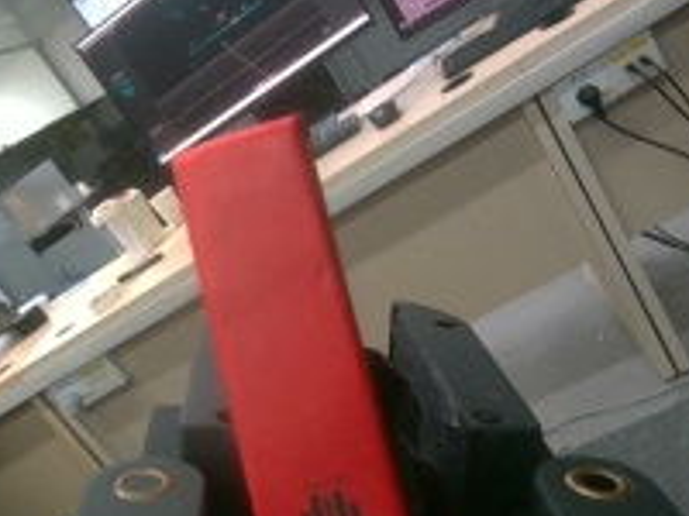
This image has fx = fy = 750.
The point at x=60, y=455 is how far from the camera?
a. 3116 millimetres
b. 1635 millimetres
b.
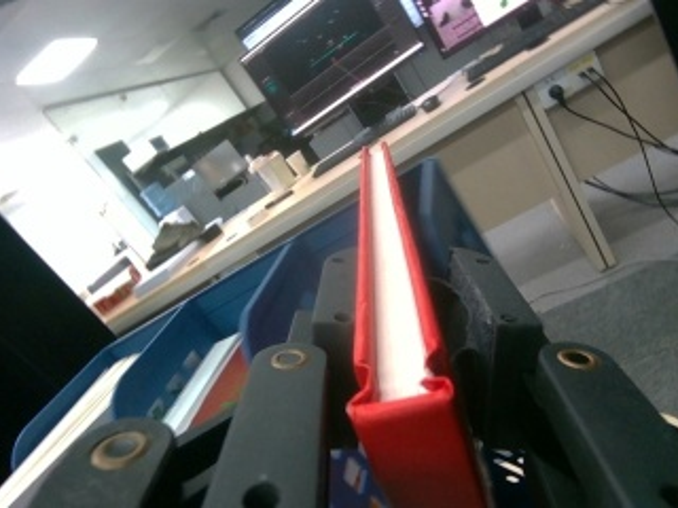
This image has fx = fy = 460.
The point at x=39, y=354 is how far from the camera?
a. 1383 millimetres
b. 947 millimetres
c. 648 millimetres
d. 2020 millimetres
a.
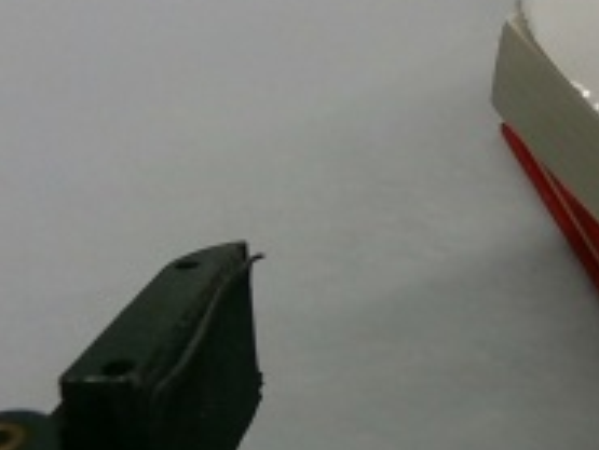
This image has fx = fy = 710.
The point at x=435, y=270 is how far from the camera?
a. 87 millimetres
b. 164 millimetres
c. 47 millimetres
b.
